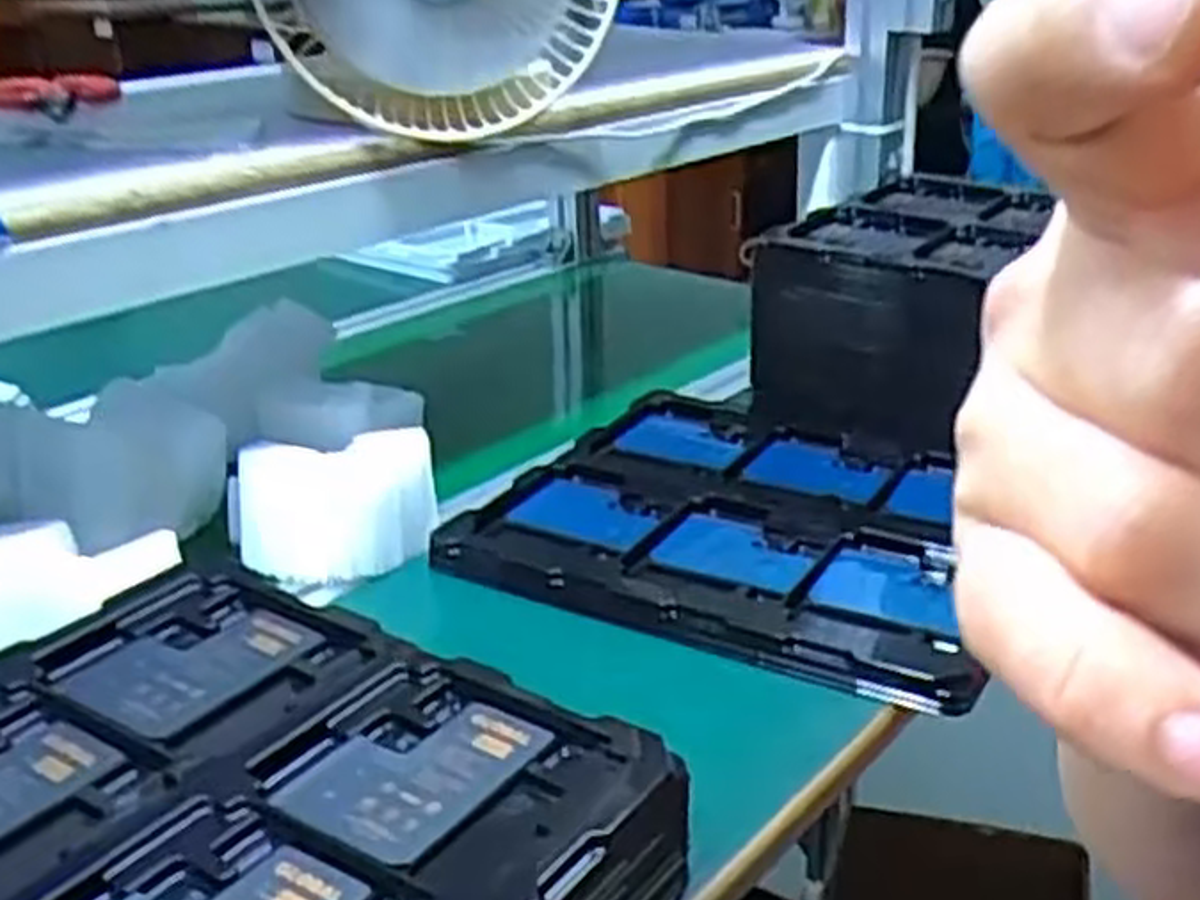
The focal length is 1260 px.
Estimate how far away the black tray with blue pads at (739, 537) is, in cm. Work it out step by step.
Edges: (434, 533), (983, 691)
True span ≈ 35.0 cm
Span in the image = sqrt((983 - 434)^2 + (691 - 533)^2) = 571 px
Depth = focal length * true span / span in the image = 1260 * 35.0 / 571 = 77.2 cm
